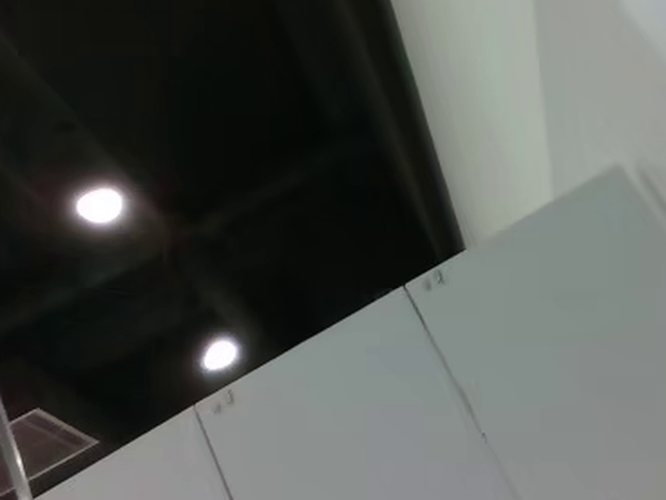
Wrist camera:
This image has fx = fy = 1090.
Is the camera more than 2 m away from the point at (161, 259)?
Yep

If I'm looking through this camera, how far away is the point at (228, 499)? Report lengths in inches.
63.1 in

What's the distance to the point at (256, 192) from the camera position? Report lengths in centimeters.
431.4 cm

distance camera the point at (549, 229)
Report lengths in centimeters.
156.1 cm

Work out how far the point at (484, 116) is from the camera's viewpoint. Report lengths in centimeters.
244.7 cm

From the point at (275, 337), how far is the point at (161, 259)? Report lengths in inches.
34.4 in

